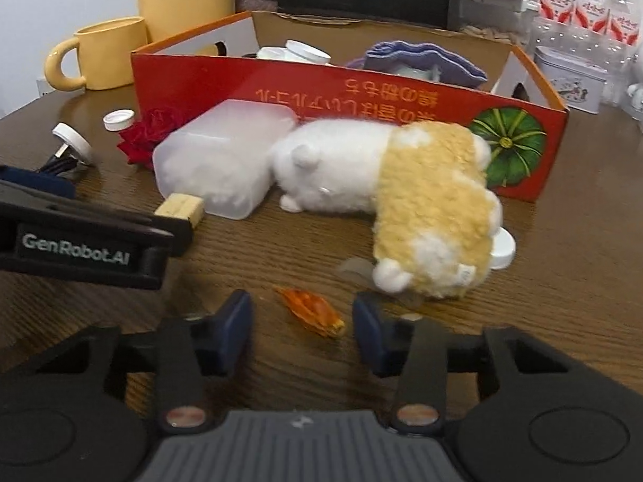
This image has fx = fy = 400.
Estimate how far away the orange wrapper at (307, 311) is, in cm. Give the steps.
Physical size ~ 1.5 cm
Endpoints: (299, 321), (322, 296)
Size in the image = sqrt((322 - 299)**2 + (321 - 296)**2) = 34 px
Depth = focal length * physical size / size in the image = 400 * 1.5 / 34 = 17.6 cm
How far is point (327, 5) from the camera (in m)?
0.534
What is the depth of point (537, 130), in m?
0.213
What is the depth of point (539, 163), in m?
0.225
